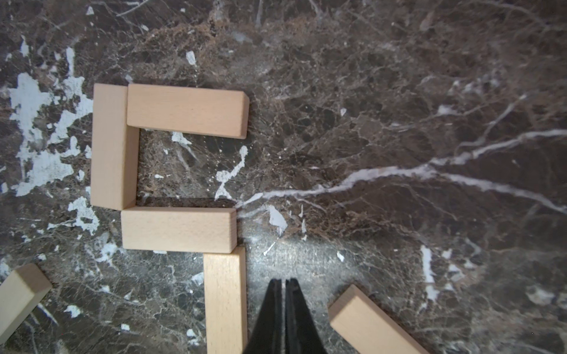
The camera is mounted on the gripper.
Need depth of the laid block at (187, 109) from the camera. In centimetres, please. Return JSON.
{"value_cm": 14.2}

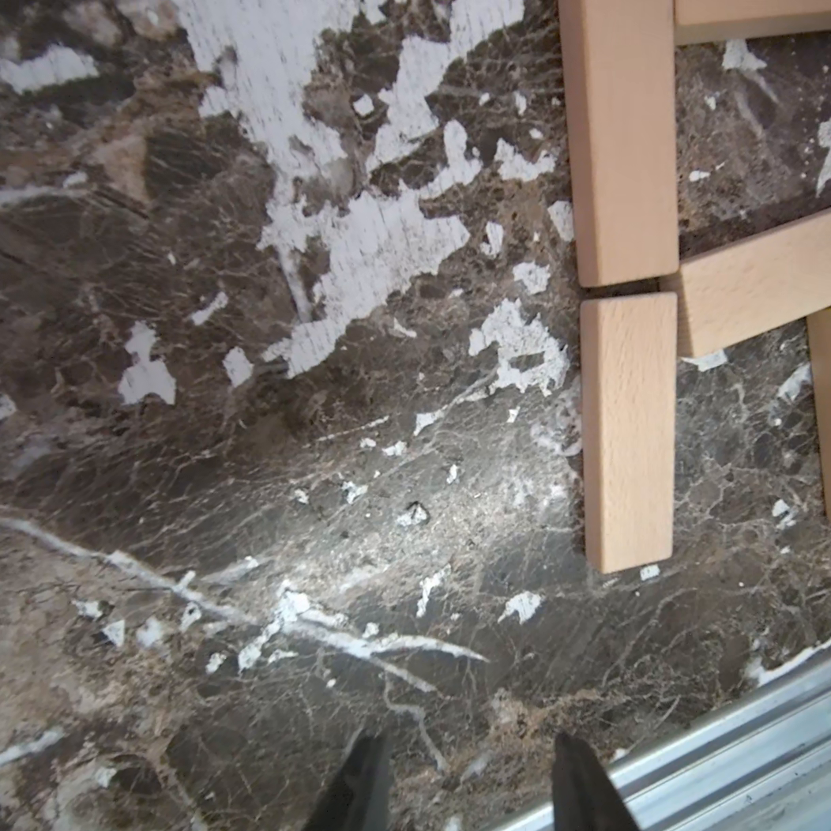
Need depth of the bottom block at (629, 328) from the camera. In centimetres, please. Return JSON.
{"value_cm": 17.0}

